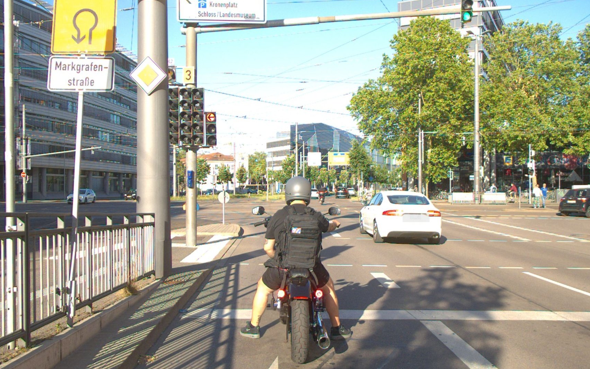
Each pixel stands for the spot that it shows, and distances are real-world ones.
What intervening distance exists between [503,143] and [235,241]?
57.2 meters

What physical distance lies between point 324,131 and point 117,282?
3786 centimetres

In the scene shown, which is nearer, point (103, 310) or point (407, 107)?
point (103, 310)

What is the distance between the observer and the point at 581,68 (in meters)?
68.3

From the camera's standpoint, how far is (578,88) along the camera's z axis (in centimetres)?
6111

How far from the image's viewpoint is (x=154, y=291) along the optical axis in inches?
294

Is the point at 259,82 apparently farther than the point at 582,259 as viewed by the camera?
Yes

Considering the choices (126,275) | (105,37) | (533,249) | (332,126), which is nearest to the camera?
(105,37)

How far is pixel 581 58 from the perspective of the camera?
6720 centimetres

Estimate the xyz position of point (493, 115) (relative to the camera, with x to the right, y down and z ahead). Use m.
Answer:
(22.76, -7.62, 64.04)

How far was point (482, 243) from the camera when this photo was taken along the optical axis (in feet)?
52.7

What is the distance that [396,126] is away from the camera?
65.6 m

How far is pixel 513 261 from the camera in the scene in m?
11.9

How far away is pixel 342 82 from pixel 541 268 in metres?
14.3

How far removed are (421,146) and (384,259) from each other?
5224 cm

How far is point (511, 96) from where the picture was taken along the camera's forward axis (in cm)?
6385

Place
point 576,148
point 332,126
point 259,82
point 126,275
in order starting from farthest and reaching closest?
point 576,148, point 332,126, point 259,82, point 126,275

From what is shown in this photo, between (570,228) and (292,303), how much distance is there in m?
20.0

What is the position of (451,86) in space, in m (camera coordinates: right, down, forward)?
(17.01, -10.19, 60.63)

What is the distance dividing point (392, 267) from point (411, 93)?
53285 mm

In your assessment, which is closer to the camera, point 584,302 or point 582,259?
point 584,302

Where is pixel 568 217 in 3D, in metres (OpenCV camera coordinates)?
(13.98, 1.61, 28.50)

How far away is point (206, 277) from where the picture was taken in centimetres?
921
